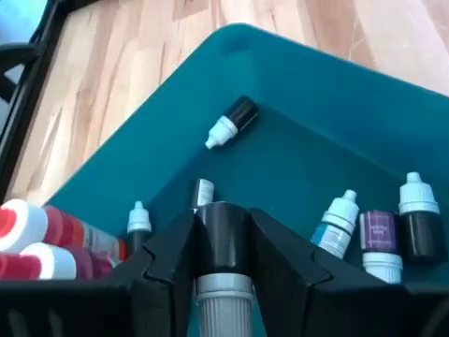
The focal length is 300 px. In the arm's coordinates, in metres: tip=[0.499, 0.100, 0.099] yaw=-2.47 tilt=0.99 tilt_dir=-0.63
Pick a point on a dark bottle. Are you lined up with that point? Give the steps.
Dark bottle: pixel (220, 238)
Spot straight below the gripper: (223, 224)
Error right in the image ≈ 0.003 m
Error up in the image ≈ -0.010 m
Image right, in the arm's axes = (cos(yaw), sin(yaw)) = (cos(-2.47), sin(-2.47)) = (-0.783, -0.622)
Image up, in the arm's axes = (-sin(yaw), cos(yaw)) = (0.622, -0.783)
Move = error right × image right + error up × image up = 0.003 × (-0.783, -0.622) + (-0.010) × (0.622, -0.783) = (-0.009, 0.006) m
Goal = tip + move = (0.499, 0.100) + (-0.009, 0.006) = (0.490, 0.106) m
Length of the move = √((-0.009)² + 0.006²) = 0.011 m
Lined up (within 0.02 m)? 0.011 < 0.02, so yes
